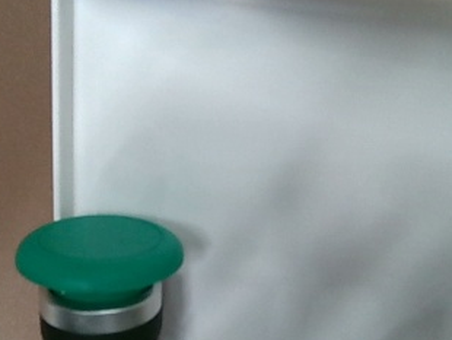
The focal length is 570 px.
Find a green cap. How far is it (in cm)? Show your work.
Pixel: (99, 261)
Edges: (16, 261), (181, 261)
Size in the image = 181 - 16 = 165 px
Actual size ≈ 3.8 cm
Distance = focal length · actual size / size in the image = 570 · 3.8 / 165 = 13.1 cm
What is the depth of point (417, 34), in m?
0.134
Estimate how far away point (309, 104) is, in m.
0.143
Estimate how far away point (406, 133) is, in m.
0.141
